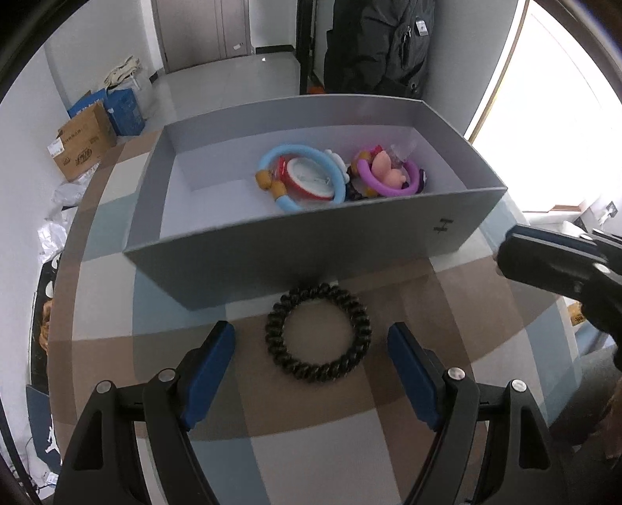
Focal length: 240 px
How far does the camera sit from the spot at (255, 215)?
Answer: 15.1 centimetres
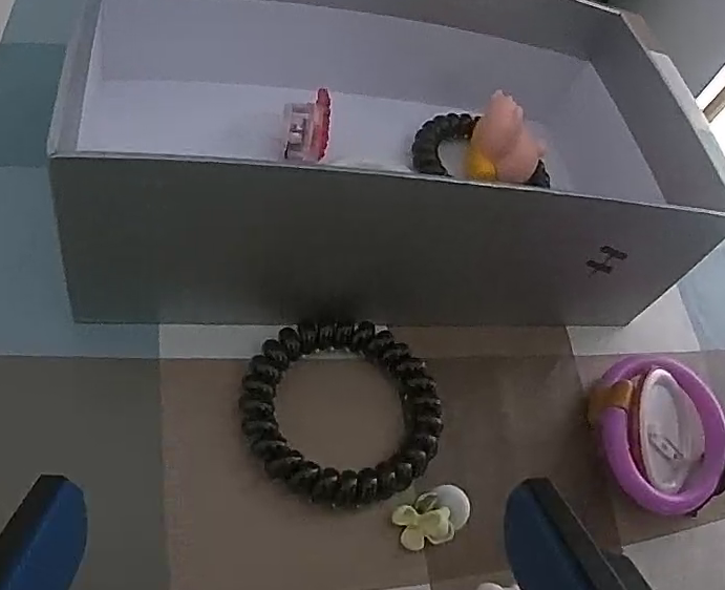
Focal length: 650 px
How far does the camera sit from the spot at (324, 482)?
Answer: 14.8 centimetres
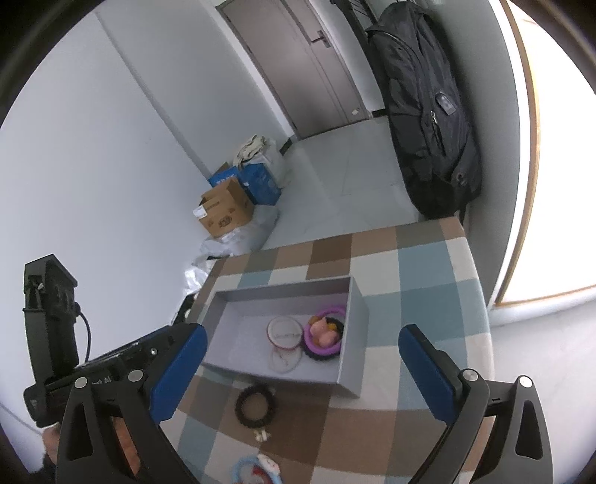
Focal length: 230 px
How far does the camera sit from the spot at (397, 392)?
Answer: 16.3 centimetres
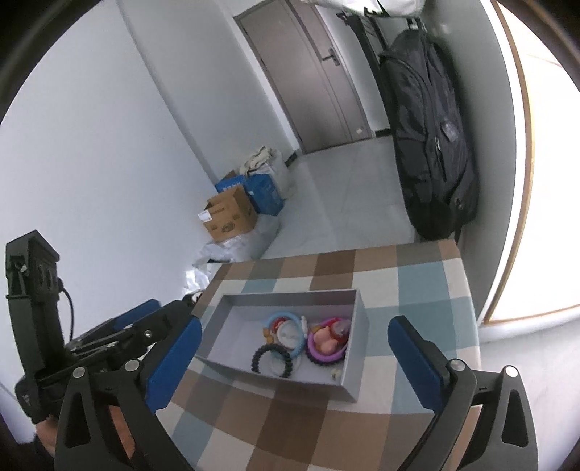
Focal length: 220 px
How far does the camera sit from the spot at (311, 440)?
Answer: 15.7 centimetres
